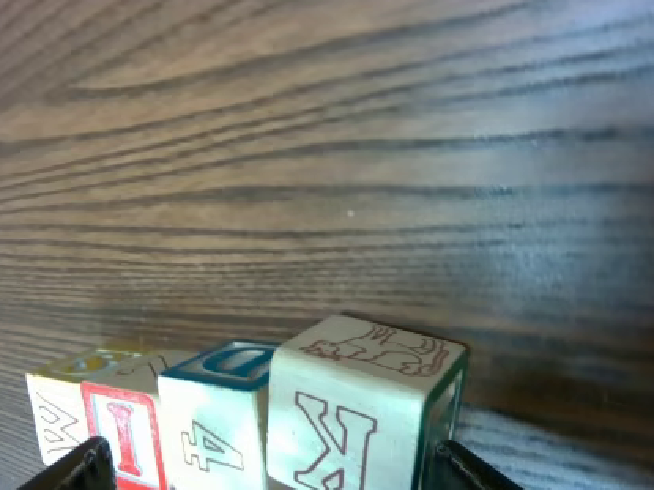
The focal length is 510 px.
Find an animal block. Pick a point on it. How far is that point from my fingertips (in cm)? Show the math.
Where the fingertips would meet: pixel (267, 467), depth ≈ 9.5 cm
Animal block: pixel (364, 385), depth ≈ 9.0 cm
Ahead = object depth - fingertip depth = 9.0 - 9.5 = -0.5 cm
Right of the fingertips ≈ 1.7 cm
Down from the fingertips ≈ -1.6 cm
Straight-line distance = √(ahead² + right² + down²) = √((-0.5)² + 1.7² + (-1.6)²) = 2.4 cm
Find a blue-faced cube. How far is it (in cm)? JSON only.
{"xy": [215, 389], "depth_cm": 11.0}
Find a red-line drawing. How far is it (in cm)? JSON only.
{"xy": [410, 353], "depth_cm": 10.1}
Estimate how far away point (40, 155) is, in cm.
17.9
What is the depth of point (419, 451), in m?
0.087
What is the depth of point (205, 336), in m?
0.150
